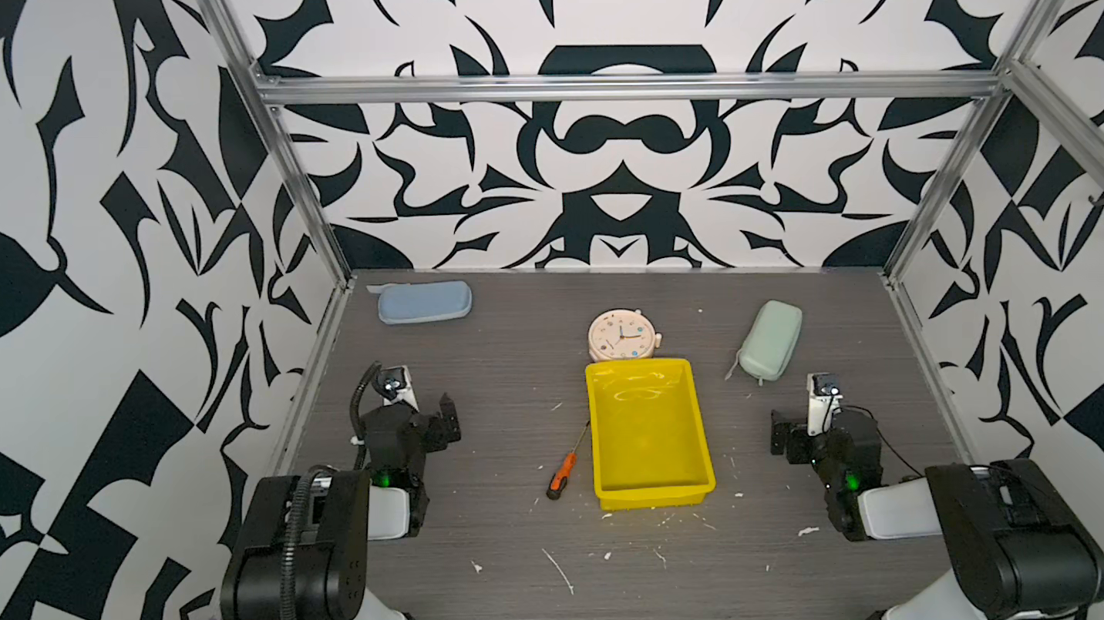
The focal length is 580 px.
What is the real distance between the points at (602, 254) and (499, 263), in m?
0.225
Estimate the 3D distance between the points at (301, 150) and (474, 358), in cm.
48.2
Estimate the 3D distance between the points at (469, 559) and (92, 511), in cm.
45.2
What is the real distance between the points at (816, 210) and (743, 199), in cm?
15.3
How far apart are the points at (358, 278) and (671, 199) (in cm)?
67.8
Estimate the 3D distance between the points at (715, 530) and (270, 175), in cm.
97.9
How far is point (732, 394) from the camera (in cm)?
104.4
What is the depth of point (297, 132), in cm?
102.4
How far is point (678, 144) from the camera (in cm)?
105.1
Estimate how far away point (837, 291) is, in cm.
124.4
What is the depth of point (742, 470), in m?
0.950
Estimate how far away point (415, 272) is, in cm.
128.7
